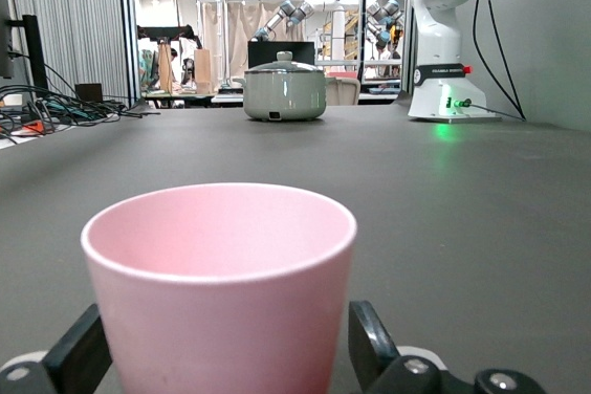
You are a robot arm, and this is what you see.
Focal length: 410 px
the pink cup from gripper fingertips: 0.095 metres.
